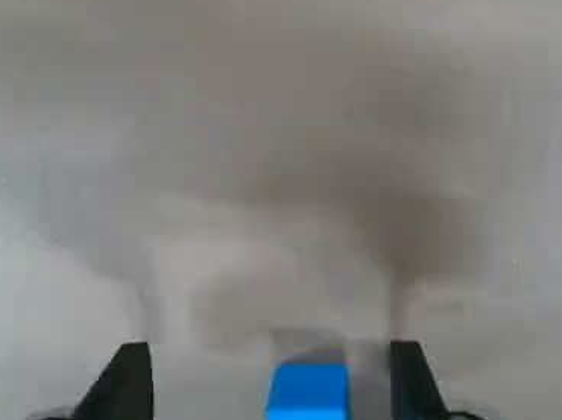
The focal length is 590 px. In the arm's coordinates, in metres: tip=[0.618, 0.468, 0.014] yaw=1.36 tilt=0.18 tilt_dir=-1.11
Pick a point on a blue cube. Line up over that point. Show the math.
Blue cube: at (310, 414)
Spot straight below the gripper: (275, 358)
Gap right in the image ≈ 0.012 m
Gap up in the image ≈ -0.005 m
Image right, in the arm's axes = (cos(yaw), sin(yaw)) = (cos(1.36), sin(1.36)) = (0.209, 0.978)
Image up, in the arm's axes = (-sin(yaw), cos(yaw)) = (-0.978, 0.209)
Move = gap right × image right + gap up × image up = 0.012 × (0.209, 0.978) + (-0.005) × (-0.978, 0.209) = (0.007, 0.011) m
New position = tip + move = (0.618, 0.468) + (0.007, 0.011) = (0.625, 0.479) m
Distance to move = √(0.007² + 0.011²) = 0.013 m
Already lined up (within 0.02 m)? 0.013 < 0.02, so yes
